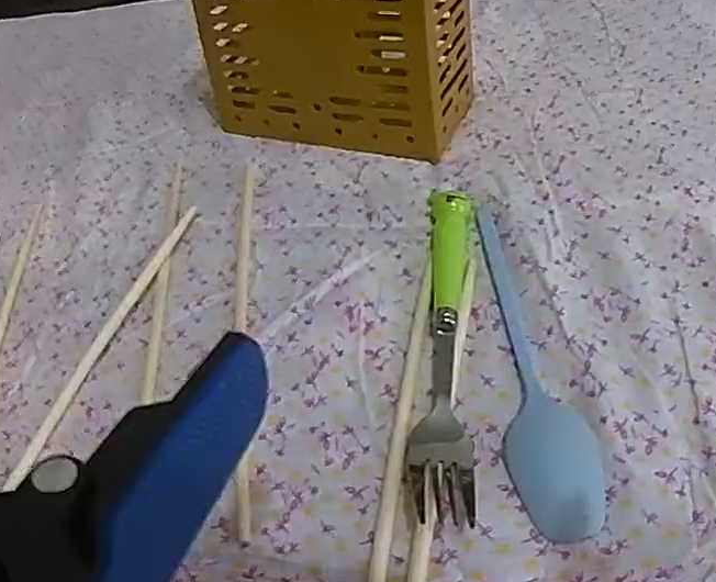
Q: Find the depth of the point at (x=372, y=461).
a: 17.3 centimetres
b: 25.4 centimetres
A: b
Q: distance camera the point at (x=672, y=29)
a: 43.5 centimetres
b: 112.8 centimetres
c: 70.0 centimetres
d: 27.0 centimetres
A: a
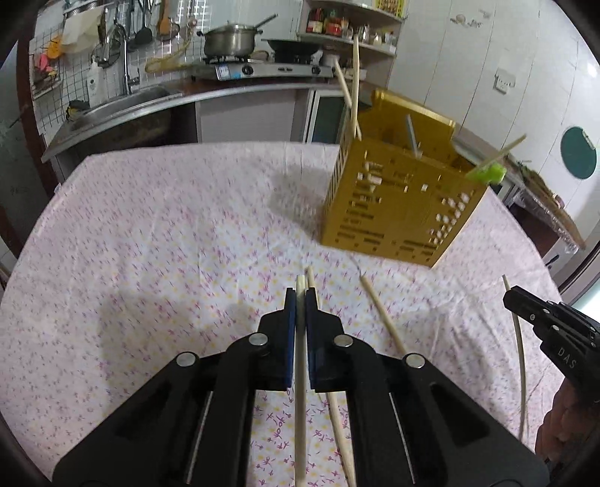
Q: Find the depth of the point at (x=373, y=229).
a: 45.3 centimetres
b: 6.2 centimetres
c: 23.3 centimetres
d: 12.0 centimetres
A: c
Q: distance camera the point at (x=287, y=182)
a: 17.8 centimetres
b: 32.8 centimetres
A: b
